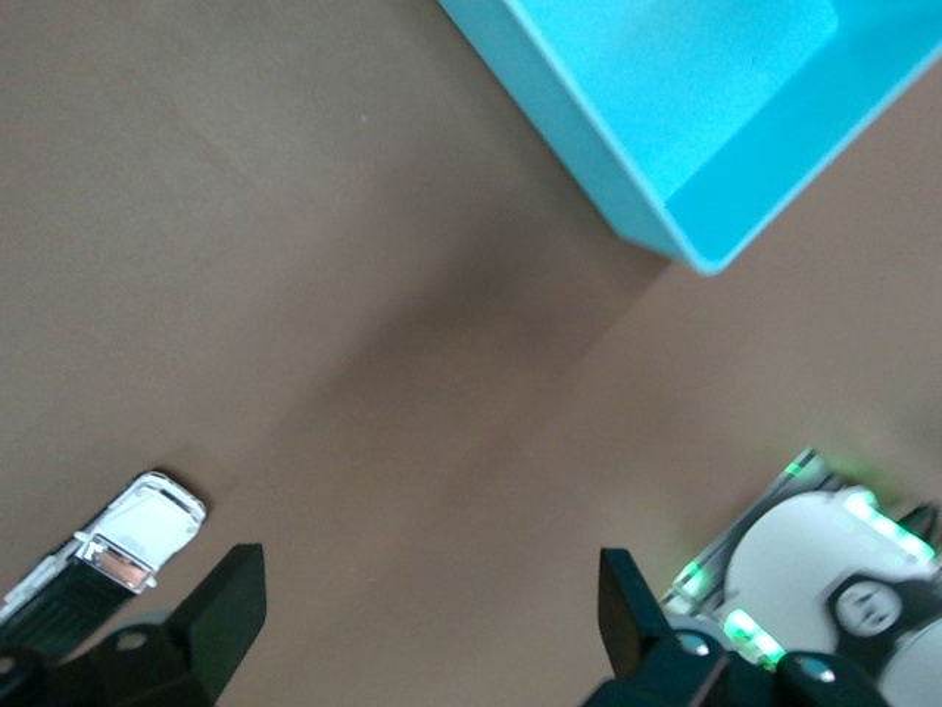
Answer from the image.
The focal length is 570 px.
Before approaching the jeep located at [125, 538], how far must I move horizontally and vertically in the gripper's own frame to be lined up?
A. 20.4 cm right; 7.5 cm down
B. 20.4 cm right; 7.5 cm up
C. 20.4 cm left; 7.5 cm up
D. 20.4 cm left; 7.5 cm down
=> D
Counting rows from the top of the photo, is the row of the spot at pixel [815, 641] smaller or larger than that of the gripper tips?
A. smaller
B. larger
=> B
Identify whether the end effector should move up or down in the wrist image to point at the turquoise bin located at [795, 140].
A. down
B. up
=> B
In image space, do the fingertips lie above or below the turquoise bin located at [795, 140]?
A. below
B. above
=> A
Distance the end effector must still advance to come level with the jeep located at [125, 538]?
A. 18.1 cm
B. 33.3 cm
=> A
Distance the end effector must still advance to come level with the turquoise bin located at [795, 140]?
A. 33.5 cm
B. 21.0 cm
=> B
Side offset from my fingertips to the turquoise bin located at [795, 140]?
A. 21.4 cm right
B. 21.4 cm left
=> A
